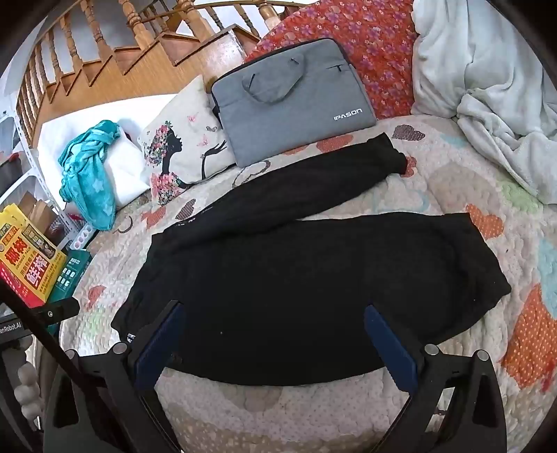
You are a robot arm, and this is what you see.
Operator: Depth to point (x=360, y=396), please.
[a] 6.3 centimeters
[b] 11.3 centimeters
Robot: [b] 11.3 centimeters
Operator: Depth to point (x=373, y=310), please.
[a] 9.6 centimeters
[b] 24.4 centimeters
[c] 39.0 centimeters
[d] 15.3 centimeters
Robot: [a] 9.6 centimeters
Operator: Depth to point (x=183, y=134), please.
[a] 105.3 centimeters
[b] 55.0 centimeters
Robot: [b] 55.0 centimeters
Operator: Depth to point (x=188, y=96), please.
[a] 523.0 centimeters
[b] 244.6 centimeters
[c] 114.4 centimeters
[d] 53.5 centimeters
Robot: [d] 53.5 centimeters
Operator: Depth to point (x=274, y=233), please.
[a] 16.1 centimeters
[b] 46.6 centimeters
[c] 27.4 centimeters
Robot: [c] 27.4 centimeters
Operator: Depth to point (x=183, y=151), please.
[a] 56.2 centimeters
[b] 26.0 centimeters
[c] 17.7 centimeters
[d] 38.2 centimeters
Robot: [a] 56.2 centimeters
